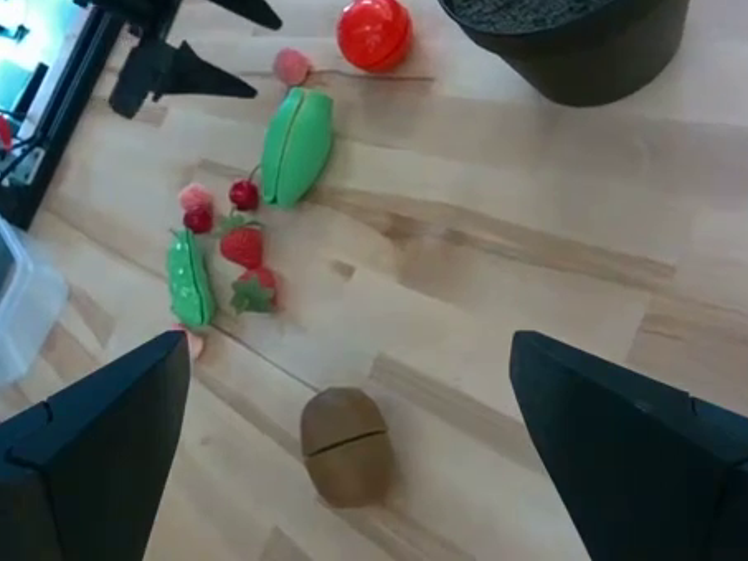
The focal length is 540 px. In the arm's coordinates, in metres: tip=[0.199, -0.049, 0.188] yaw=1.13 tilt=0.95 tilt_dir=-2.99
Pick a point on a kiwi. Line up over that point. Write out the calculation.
Kiwi: pixel (344, 443)
Where the gripper would land: (592, 421)
Error right in the picture: about -0.115 m
Error up in the picture: about -0.008 m
Picture right, in the arm's axes = (cos(yaw), sin(yaw)) = (cos(1.13), sin(1.13)) = (0.427, 0.904)
Picture up, in the arm's axes = (-sin(yaw), cos(yaw)) = (-0.904, 0.427)
Move = error right * picture right + error up * picture up = -0.115 * (0.427, 0.904) + (-0.008) * (-0.904, 0.427) = (-0.042, -0.107) m
Goal = tip + move = (0.199, -0.049) + (-0.042, -0.107) = (0.157, -0.156) m
Distance to move = sqrt((-0.042)^2 + (-0.107)^2) = 0.115 m
Lined up before the move (within 0.02 m)? 0.115 >= 0.02, so no
